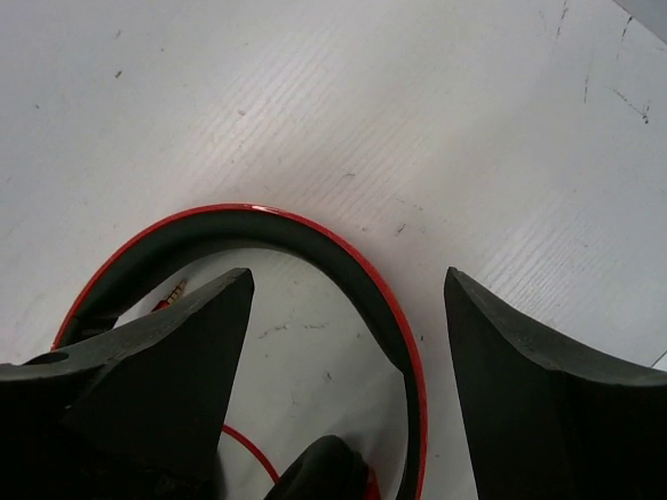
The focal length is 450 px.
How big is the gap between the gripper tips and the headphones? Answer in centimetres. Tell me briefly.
The headphones are 9.3 cm away.
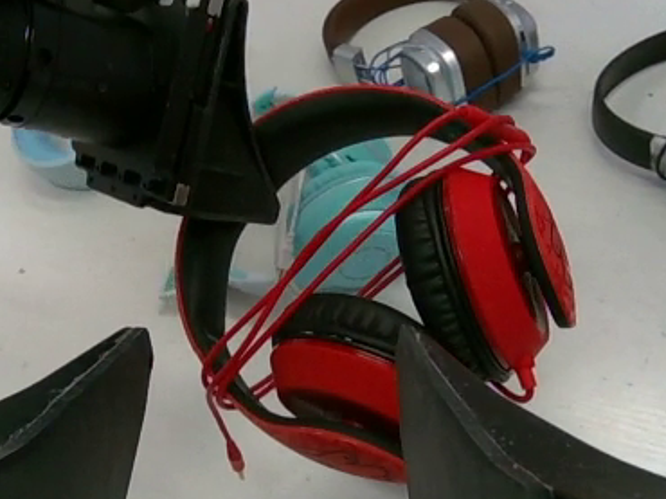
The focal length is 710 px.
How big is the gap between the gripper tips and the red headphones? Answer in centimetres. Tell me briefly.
The red headphones are 12.3 cm away.
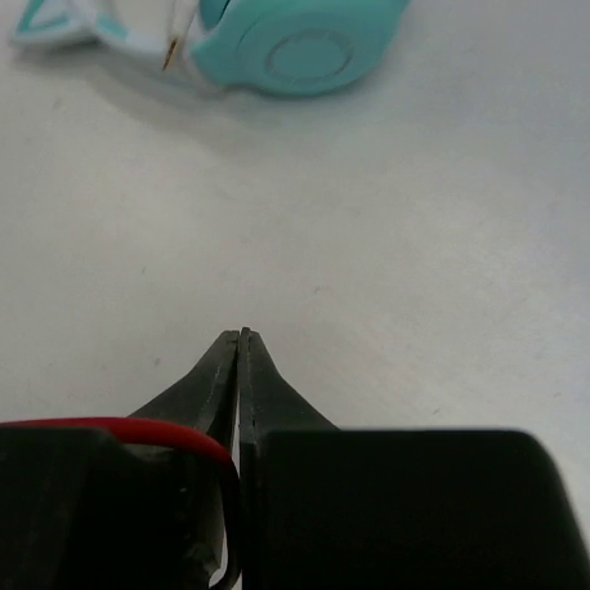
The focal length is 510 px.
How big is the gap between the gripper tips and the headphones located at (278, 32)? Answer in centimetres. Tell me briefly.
The headphones are 11.4 cm away.
